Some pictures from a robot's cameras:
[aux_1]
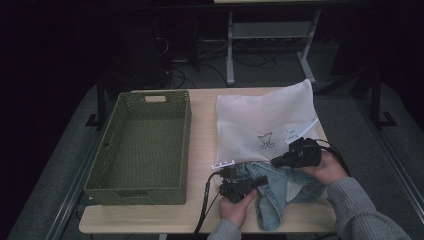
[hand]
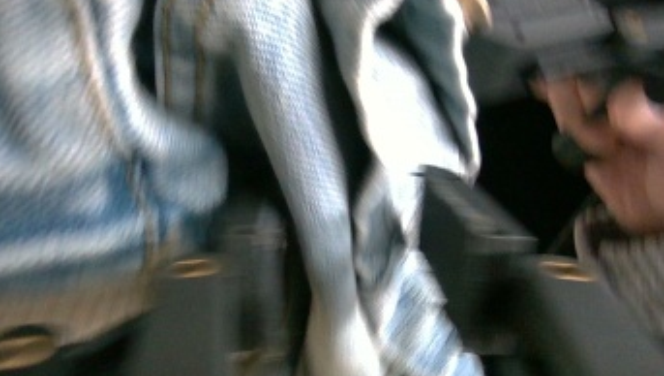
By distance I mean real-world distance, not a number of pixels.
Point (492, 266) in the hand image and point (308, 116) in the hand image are 1.7 inches apart.
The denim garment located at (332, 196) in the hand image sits 3.3 inches from the camera.
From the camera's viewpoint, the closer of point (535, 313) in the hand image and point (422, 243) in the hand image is point (535, 313) in the hand image.
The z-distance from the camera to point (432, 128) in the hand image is 4.8 inches.
